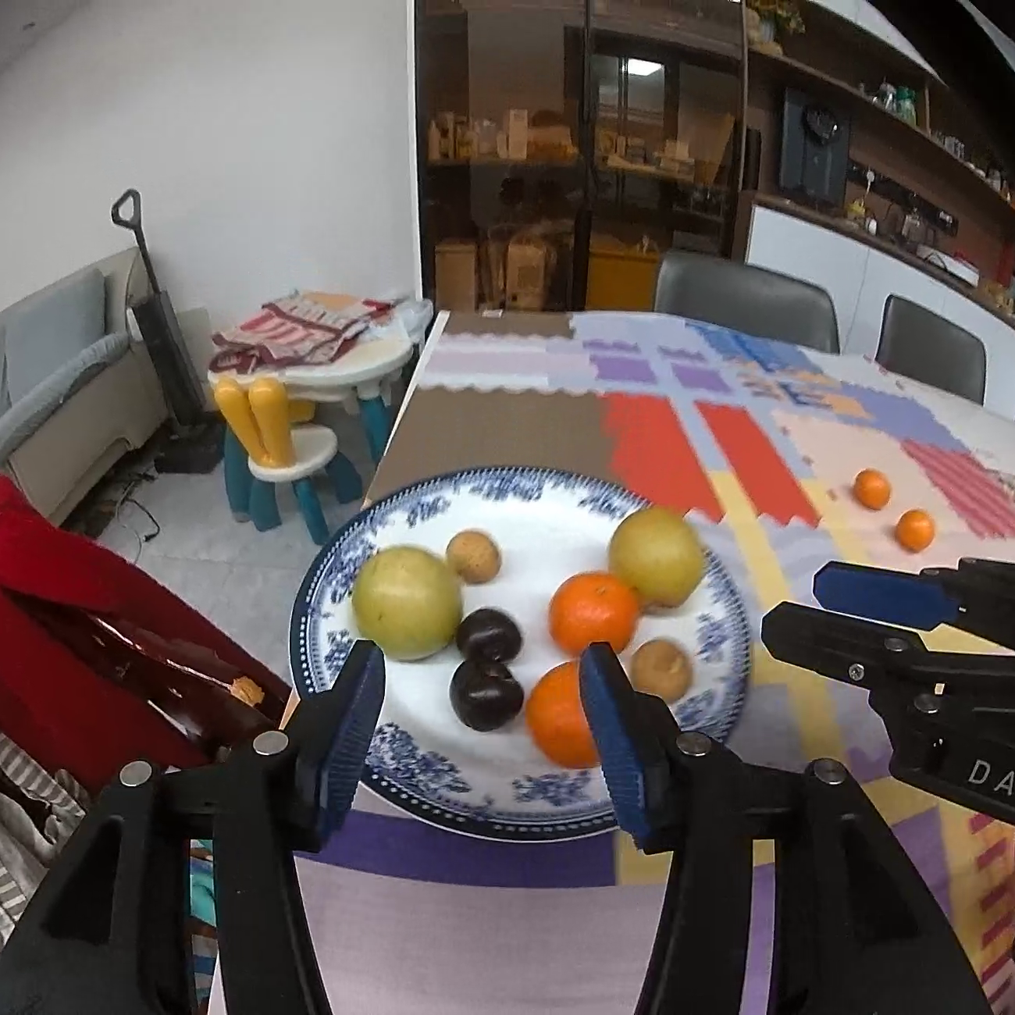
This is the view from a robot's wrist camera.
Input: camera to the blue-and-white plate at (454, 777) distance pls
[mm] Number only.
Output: 160
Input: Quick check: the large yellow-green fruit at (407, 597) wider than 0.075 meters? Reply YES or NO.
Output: NO
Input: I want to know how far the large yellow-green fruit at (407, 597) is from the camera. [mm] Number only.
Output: 189
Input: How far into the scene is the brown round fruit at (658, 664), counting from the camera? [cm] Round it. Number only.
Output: 18
